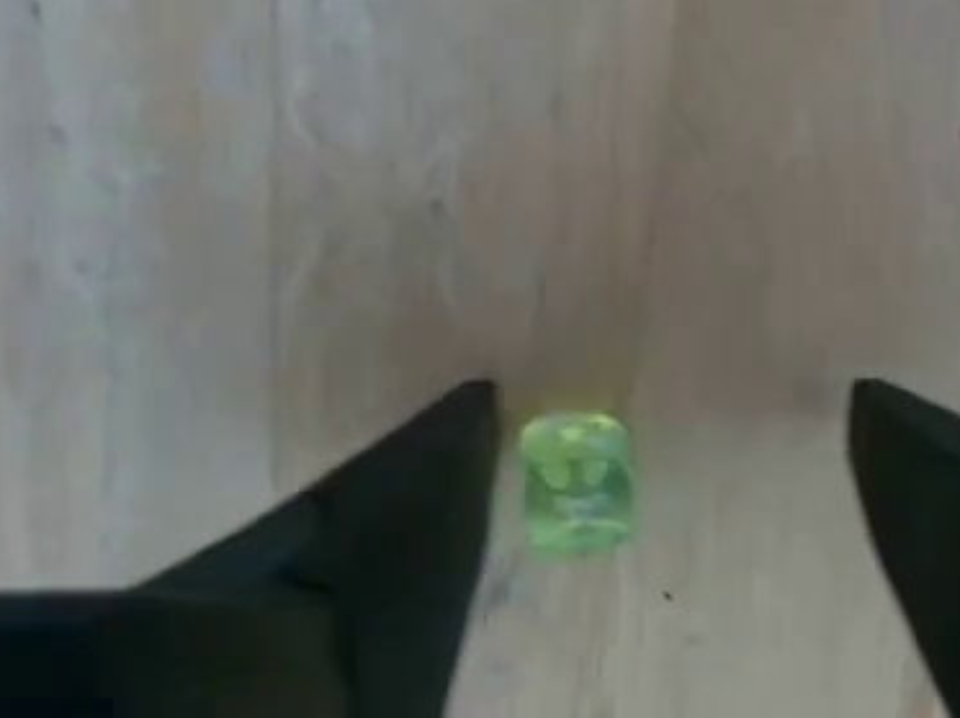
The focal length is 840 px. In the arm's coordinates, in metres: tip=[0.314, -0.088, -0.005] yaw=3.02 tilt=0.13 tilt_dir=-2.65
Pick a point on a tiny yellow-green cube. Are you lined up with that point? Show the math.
Tiny yellow-green cube: at (580, 485)
Spot straight below the gripper: (669, 408)
Error right in the image ~ -0.012 m
Error up in the image ~ -0.010 m
Image right, in the arm's axes = (cos(yaw), sin(yaw)) = (cos(3.02), sin(3.02)) = (-0.993, 0.121)
Image up, in the arm's axes = (-sin(yaw), cos(yaw)) = (-0.121, -0.993)
Move = error right * image right + error up * image up = -0.012 * (-0.993, 0.121) + (-0.010) * (-0.121, -0.993) = (0.013, 0.008) m
Target = tip + move = (0.314, -0.088) + (0.013, 0.008) = (0.327, -0.080) m
Distance to move = sqrt(0.013**2 + 0.008**2) = 0.015 m
Lined up (within 0.02 m)? 0.015 < 0.02, so yes
